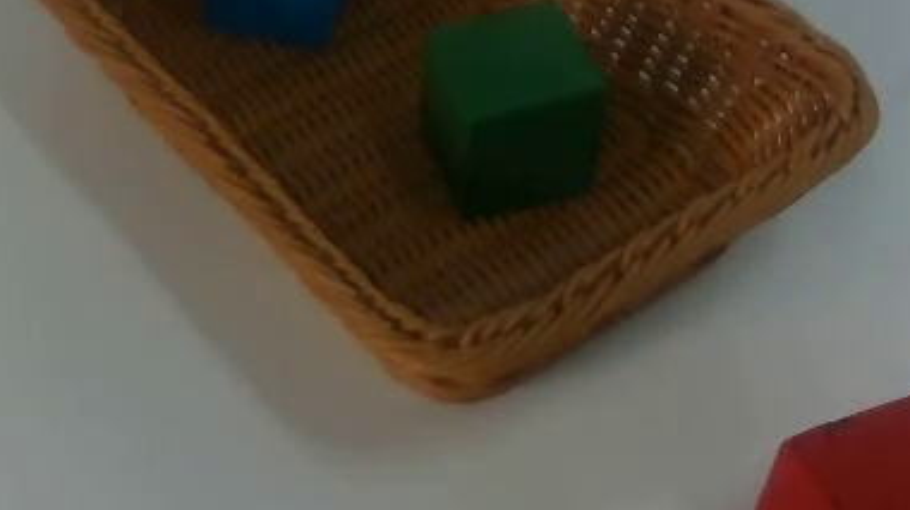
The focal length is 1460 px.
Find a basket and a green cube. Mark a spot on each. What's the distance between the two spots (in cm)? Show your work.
Basket: pixel (738, 104), depth ≈ 51.3 cm
Green cube: pixel (513, 80), depth ≈ 48.9 cm
Gap across the image ≈ 8.2 cm
Depth gap = 51.3 - 48.9 = 2.4 cm
Distance = √(gap across the image² + depth gap²) = √(8.2² + 2.4²) = 8.5 cm
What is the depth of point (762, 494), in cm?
43.1
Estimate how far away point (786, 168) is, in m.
0.454
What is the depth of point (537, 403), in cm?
48.0
